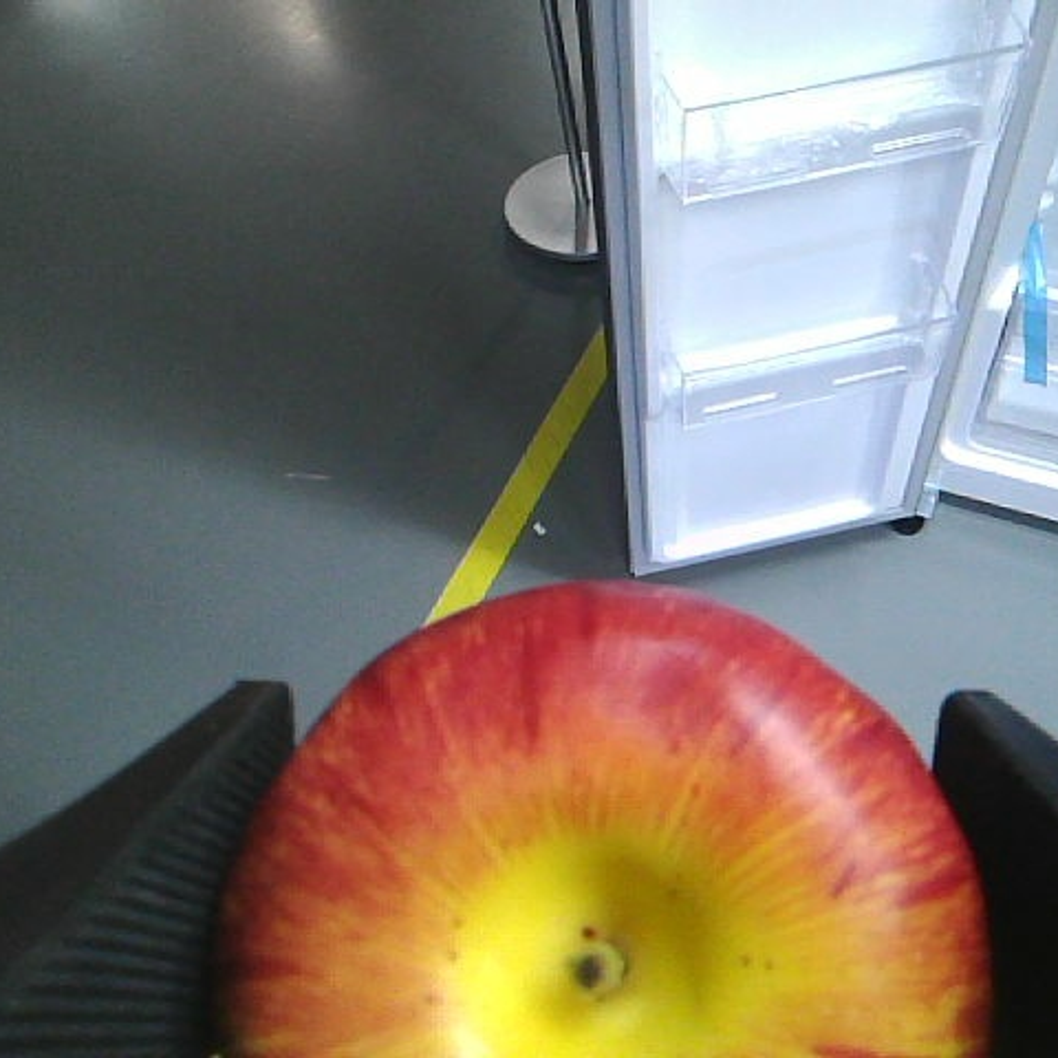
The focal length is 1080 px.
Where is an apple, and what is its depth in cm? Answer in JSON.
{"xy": [596, 821], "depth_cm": 9.2}
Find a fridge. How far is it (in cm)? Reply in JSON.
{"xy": [992, 252], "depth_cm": 107.5}
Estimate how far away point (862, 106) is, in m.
0.854
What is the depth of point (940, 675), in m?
1.311
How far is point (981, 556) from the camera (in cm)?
140.9
